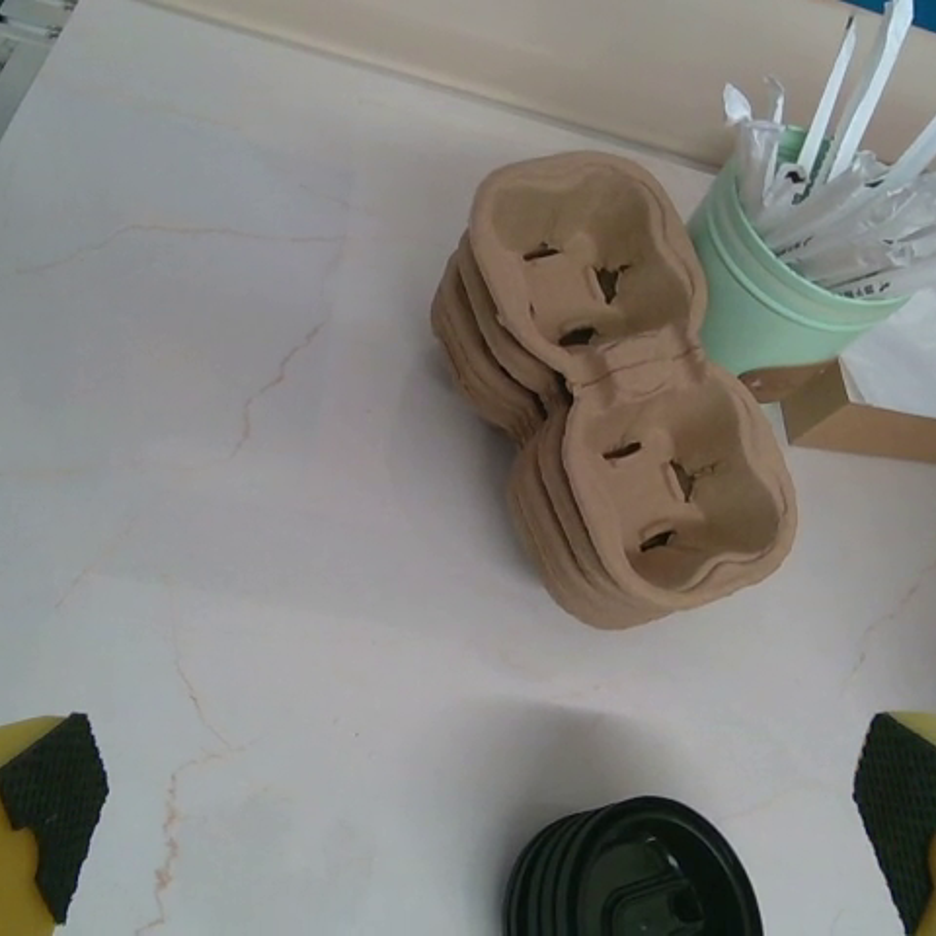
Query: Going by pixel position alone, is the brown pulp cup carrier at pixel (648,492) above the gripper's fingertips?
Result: Yes.
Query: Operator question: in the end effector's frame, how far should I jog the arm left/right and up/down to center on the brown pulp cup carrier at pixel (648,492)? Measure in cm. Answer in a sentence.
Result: To line the gripper up with the brown pulp cup carrier at pixel (648,492) in its own frame, it should move 8.7cm right and 10.1cm down.
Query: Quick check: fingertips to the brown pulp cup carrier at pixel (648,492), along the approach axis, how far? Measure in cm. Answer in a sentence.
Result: Along the gripper's pointing direction, the brown pulp cup carrier at pixel (648,492) lies ahead of the fingertips by 26.2cm.
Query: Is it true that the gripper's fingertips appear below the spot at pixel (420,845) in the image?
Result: No.
